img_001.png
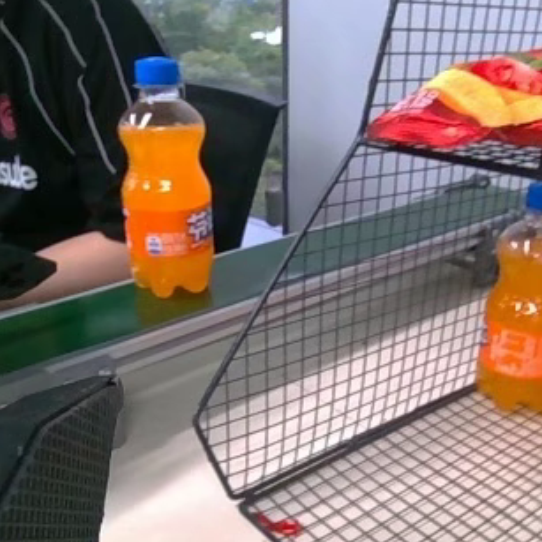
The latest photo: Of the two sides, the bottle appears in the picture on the left.
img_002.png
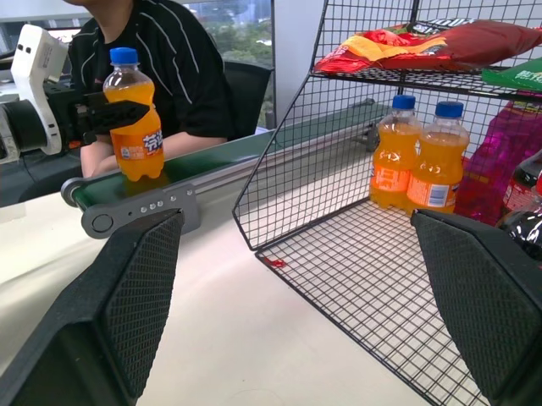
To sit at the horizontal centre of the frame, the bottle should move left.
